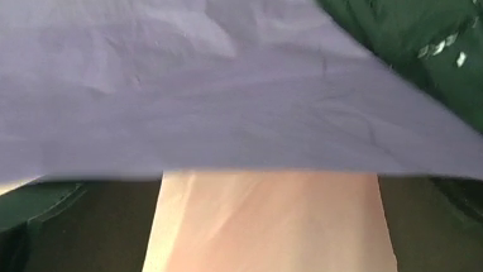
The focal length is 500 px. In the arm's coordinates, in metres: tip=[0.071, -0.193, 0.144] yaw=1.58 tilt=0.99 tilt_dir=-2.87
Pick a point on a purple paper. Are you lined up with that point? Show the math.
Purple paper: pixel (87, 20)
Going straight down, the gripper lands at: (365, 119)
Error right in the image ≈ -0.158 m
Error up in the image ≈ 0.058 m
Image right, in the arm's axes = (cos(yaw), sin(yaw)) = (cos(1.58), sin(1.58)) = (-0.009, 1.000)
Image up, in the arm's axes = (-sin(yaw), cos(yaw)) = (-1.000, -0.009)
Move = error right · image right + error up · image up = -0.158 · (-0.009, 1.000) + 0.058 · (-1.000, -0.009) = (-0.057, -0.159) m
Goal = tip + move = (0.071, -0.193) + (-0.057, -0.159) = (0.014, -0.352) m
Distance to move = √((-0.057)² + (-0.159)²) = 0.169 m
Lined up (within 0.02 m)? 0.169 ≥ 0.02, so no
